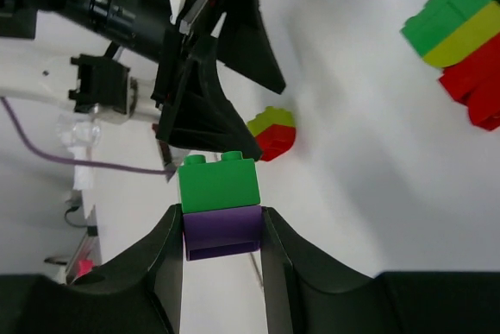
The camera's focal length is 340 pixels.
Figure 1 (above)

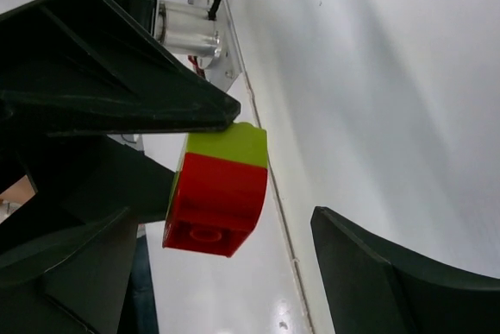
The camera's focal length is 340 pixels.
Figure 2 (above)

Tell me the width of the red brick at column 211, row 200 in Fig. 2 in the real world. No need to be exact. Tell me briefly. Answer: Roughly 32 mm.
